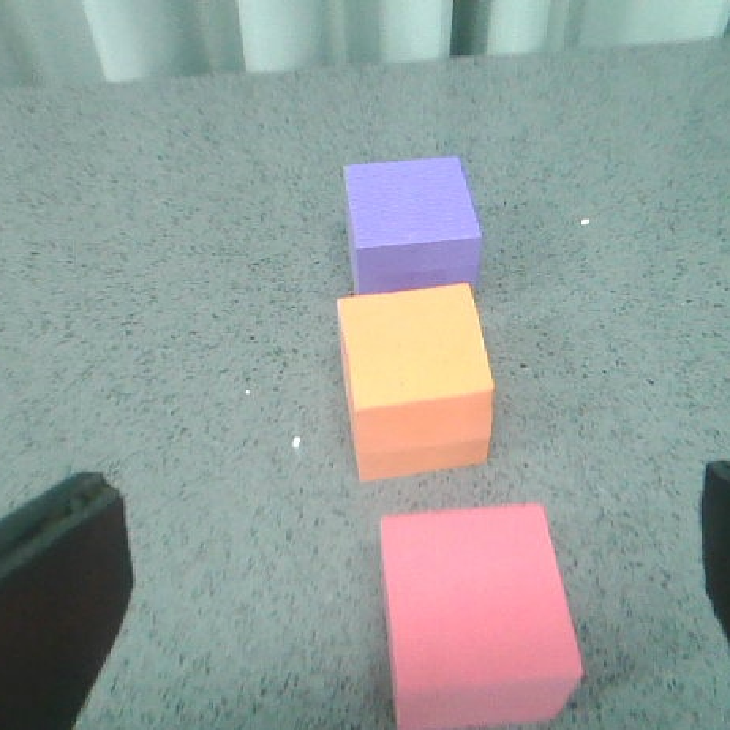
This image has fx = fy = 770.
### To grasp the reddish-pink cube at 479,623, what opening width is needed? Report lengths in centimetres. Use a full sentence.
The width across the reddish-pink cube at 479,623 works out to 6.0 centimetres.

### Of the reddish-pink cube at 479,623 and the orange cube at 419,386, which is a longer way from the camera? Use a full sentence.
Out of the reddish-pink cube at 479,623 and the orange cube at 419,386, the one further from the camera is the orange cube.

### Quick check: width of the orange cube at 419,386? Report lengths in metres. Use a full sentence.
The physical width of the orange cube at 419,386 comes out to 0.059 metres.

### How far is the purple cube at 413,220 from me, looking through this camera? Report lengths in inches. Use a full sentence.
The purple cube at 413,220 is at a depth of 14.7 inches.

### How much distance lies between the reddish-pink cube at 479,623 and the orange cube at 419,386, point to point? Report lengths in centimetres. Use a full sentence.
distance from the reddish-pink cube at 479,623 to the orange cube at 419,386 is roughly 9.6 centimetres

